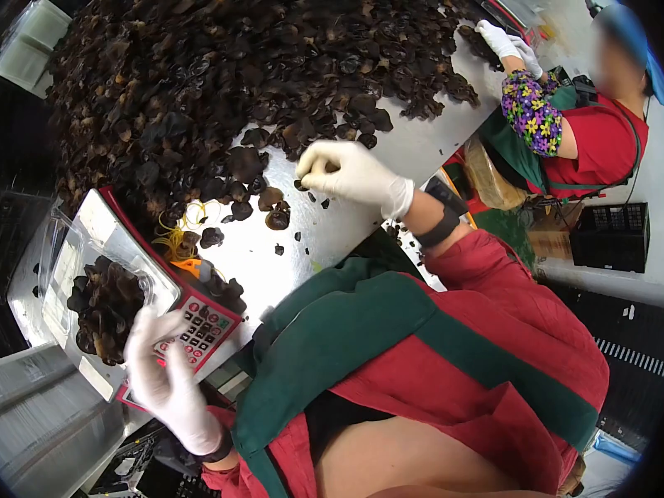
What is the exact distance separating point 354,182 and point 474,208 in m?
0.830

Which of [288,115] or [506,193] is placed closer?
[288,115]

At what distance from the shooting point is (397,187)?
11.25 inches

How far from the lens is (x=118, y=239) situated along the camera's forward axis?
248mm

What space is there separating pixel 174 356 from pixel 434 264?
0.334 m

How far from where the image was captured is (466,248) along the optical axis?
294 mm

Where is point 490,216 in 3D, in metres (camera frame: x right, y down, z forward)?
(1.105, -0.219, 1.515)

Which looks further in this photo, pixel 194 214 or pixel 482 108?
pixel 482 108

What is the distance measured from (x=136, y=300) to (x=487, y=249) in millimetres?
447

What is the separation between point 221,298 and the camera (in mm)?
374

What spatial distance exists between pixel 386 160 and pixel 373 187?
6.23 inches

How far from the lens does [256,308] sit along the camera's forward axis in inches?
15.56

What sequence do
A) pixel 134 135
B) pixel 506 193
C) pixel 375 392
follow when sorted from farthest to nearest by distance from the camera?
pixel 506 193 > pixel 134 135 > pixel 375 392

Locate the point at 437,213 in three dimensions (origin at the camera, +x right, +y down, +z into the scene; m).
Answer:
(0.133, -0.043, 0.299)

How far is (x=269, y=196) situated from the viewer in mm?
372

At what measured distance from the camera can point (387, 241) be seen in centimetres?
52.4

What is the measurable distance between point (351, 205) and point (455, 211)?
0.164m

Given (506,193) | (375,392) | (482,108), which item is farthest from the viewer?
(506,193)

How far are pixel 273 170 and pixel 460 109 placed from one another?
0.417 m

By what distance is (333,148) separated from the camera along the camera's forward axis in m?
0.290

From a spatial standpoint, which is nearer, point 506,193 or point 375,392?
point 375,392

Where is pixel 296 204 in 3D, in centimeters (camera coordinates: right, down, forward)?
(-5.4, -6.9, 39.0)

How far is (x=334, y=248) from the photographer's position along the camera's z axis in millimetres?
408
